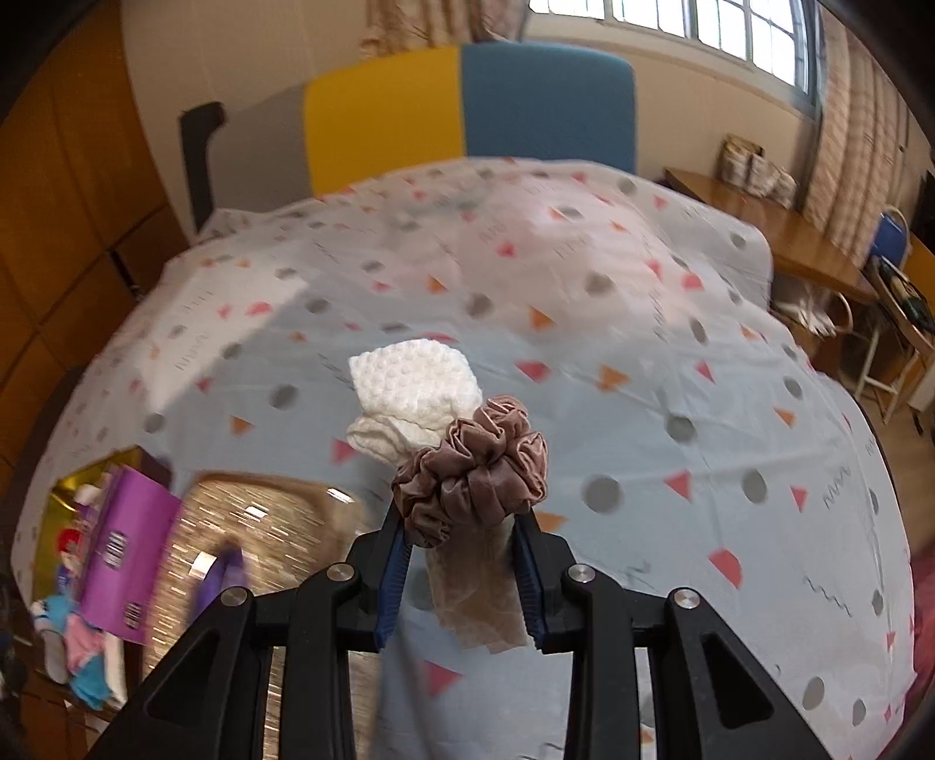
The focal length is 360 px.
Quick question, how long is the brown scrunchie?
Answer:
4.7 centimeters.
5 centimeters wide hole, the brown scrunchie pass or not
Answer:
Yes.
